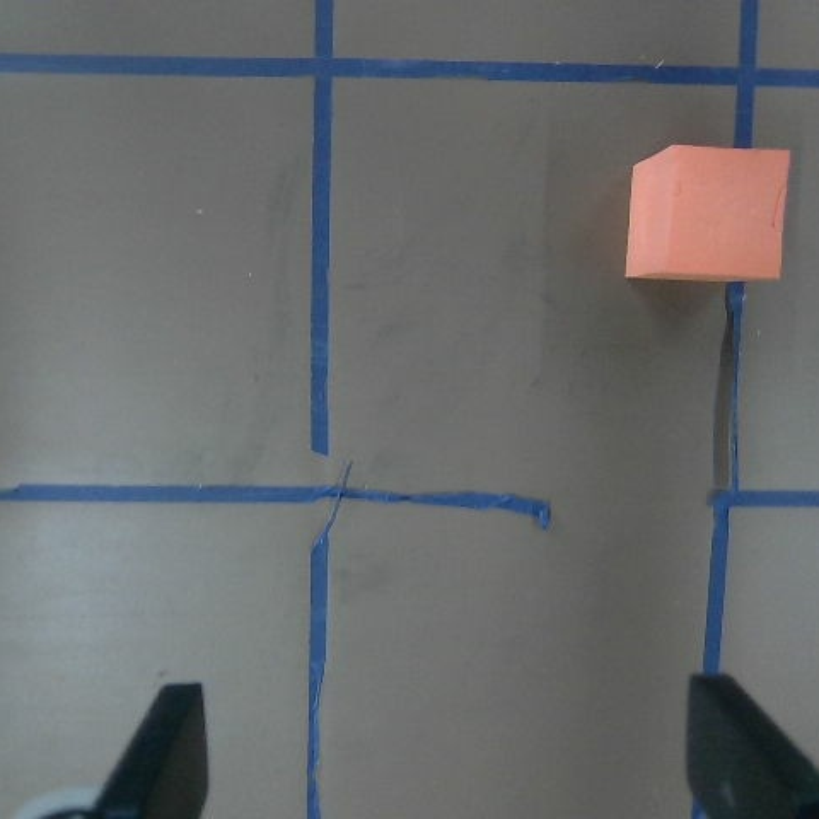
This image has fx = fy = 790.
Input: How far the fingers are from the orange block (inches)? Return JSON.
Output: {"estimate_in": 12.5}
